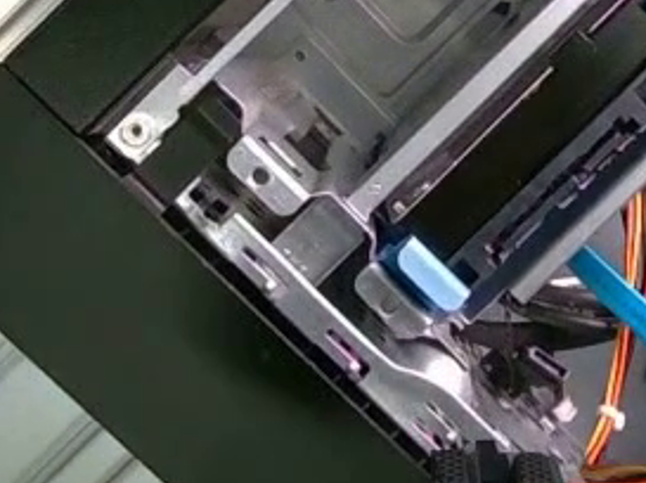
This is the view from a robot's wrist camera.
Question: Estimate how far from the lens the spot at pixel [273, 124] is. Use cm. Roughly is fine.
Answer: About 22 cm from the camera.

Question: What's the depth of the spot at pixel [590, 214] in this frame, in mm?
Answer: It's 195 mm away.

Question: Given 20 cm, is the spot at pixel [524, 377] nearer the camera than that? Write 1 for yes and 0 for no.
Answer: 0

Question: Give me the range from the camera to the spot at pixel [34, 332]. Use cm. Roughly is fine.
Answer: About 18 cm from the camera.

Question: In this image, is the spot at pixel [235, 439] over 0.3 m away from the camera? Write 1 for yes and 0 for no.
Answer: 0

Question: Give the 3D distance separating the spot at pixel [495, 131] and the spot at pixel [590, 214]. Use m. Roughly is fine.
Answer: Close to 0.03 m.

